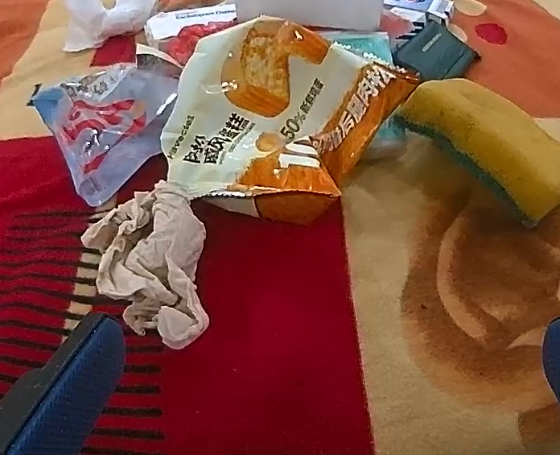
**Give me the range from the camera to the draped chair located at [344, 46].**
I can't tell, because I don't see any draped chair.

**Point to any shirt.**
I can't spot any shirt.

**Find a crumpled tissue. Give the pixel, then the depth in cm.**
[153, 262], 19.9cm

